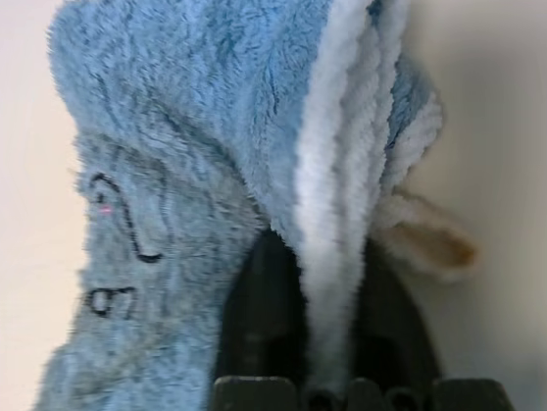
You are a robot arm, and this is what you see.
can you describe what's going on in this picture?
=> a fluffy blue cloth with pale edging and some dark stitching hangs close to the camera, with black gripper fingers around its folded edge. a small tan and cream flap sticks out on the right. the background is plain, pale and blurry.
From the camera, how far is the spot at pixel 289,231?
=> 4.0 inches.
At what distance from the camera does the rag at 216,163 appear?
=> 5.3 inches.
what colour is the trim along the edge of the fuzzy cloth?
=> the trim is white.
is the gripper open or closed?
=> looks closed on the cloth
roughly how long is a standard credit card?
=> a standard credit card is about 8.6 cm long.
